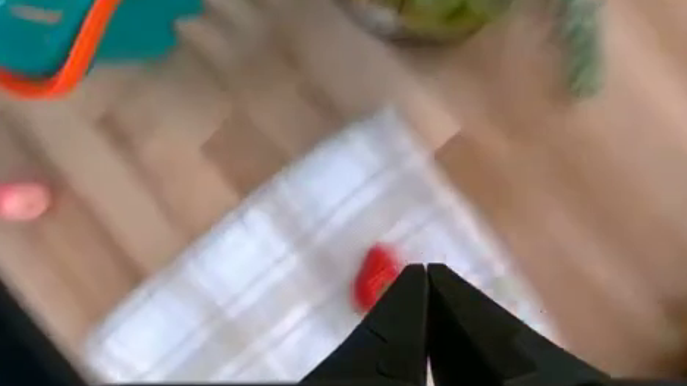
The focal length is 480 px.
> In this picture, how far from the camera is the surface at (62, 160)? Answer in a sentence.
The surface at (62, 160) sits 34.1 centimeters from the camera.
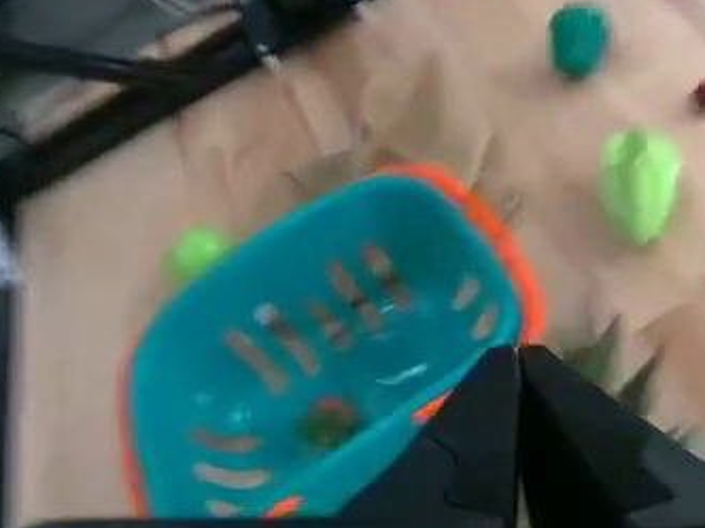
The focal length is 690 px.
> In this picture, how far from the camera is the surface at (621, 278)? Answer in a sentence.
The surface at (621, 278) sits 41.7 centimeters from the camera.
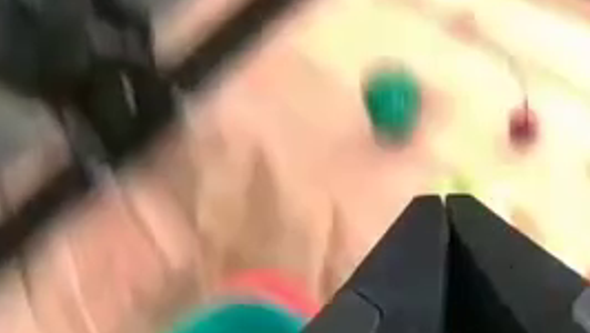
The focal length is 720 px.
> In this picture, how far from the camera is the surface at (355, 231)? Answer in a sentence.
The surface at (355, 231) sits 54.8 centimeters from the camera.
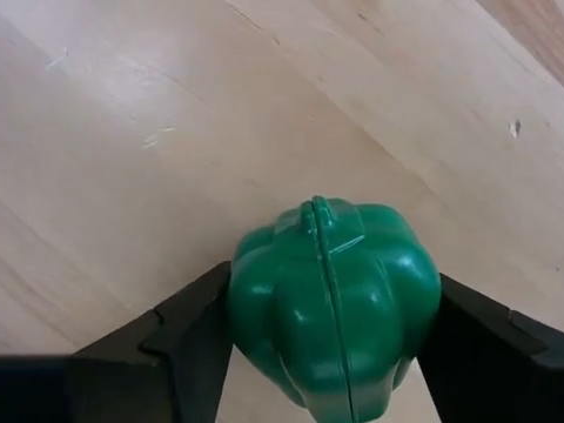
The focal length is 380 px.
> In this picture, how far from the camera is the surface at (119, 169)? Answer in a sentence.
The surface at (119, 169) sits 11.7 centimeters from the camera.
